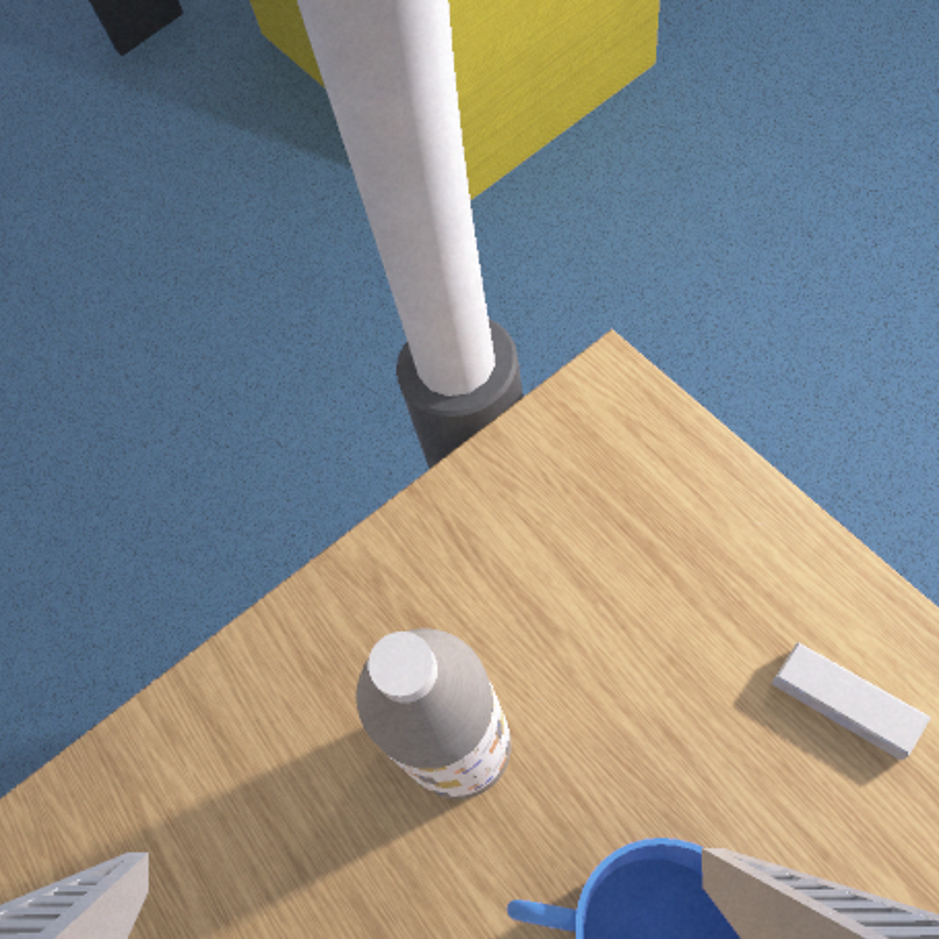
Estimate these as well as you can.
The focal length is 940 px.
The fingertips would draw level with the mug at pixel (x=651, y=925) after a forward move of 0.388 m.
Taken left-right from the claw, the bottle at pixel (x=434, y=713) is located 0.026 m to the right.
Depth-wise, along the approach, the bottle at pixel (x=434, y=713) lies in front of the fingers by 0.302 m.
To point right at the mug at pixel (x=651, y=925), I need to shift 0.153 m to the right and 0.163 m down.
